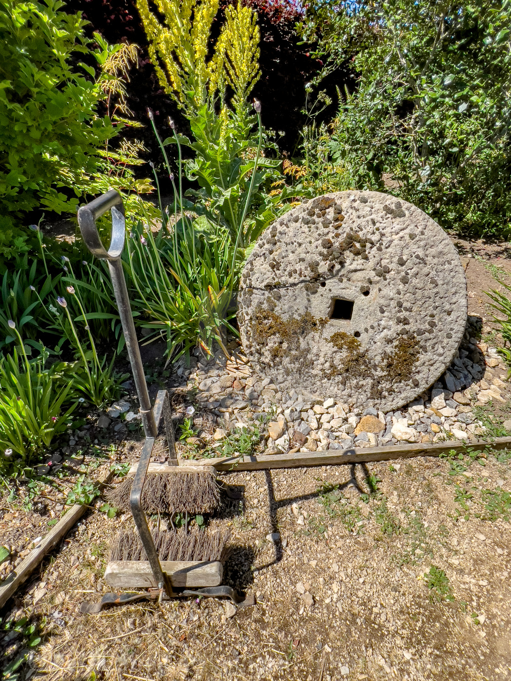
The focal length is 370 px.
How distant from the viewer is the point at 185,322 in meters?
2.77

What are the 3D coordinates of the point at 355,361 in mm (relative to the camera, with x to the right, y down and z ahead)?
(669, 138, 2502)

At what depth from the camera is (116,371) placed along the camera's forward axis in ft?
9.25

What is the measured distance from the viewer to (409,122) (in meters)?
3.96

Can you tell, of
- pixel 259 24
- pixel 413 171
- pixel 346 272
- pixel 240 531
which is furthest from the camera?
pixel 259 24

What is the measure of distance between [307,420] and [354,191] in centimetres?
151

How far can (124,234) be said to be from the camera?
3.86ft

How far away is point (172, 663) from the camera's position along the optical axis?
1508 mm

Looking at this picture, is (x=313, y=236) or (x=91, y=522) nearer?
(x=91, y=522)

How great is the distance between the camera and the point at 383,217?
227 centimetres

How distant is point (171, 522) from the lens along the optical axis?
1.94 metres

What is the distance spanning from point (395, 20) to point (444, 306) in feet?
9.55

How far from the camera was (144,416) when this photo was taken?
144cm

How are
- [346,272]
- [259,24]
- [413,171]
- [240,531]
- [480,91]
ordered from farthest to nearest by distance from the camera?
1. [259,24]
2. [413,171]
3. [480,91]
4. [346,272]
5. [240,531]

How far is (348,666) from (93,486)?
4.98 ft

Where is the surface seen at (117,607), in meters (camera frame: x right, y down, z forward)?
(-0.62, 1.19, 1.67)

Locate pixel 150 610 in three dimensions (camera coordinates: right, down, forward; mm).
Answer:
(-465, 1196, 1650)

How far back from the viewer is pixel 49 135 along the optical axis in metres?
2.59

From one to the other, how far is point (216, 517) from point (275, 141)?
5.60 metres

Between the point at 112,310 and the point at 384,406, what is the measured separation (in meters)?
2.16

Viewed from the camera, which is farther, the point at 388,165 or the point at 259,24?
the point at 259,24

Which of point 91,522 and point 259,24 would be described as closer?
point 91,522

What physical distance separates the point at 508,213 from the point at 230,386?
12.3 ft
